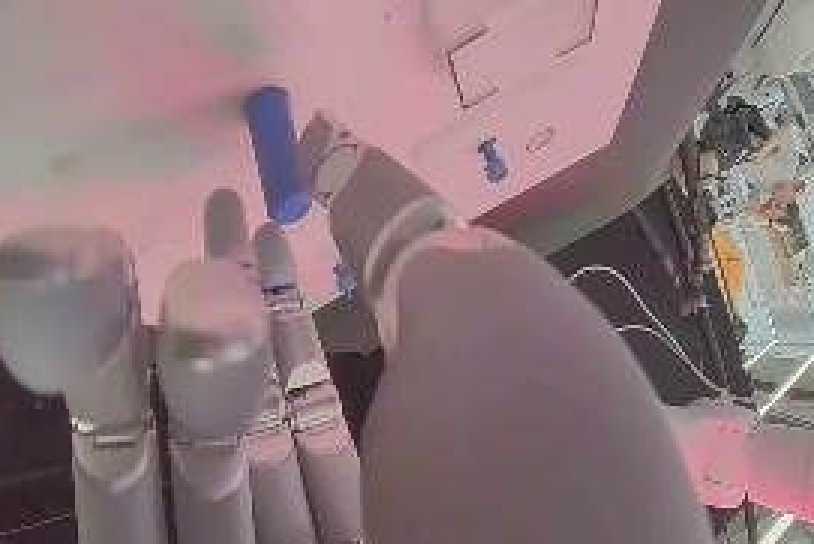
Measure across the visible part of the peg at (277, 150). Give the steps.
Physical size: about 4.6 cm
Edge pixels: (262, 87), (294, 222)
Size in the image = sqrt((294 - 262)^2 + (222 - 87)^2) = 139 px
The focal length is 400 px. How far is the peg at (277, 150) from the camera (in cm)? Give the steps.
Depth = focal length * physical size / size in the image = 400 * 4.6 / 139 = 13.2 cm
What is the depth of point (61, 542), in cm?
54.1
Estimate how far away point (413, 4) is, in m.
0.137
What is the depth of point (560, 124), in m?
0.261
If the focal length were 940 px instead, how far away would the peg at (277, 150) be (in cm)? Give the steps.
Depth = focal length * physical size / size in the image = 940 * 4.6 / 139 = 31.1 cm
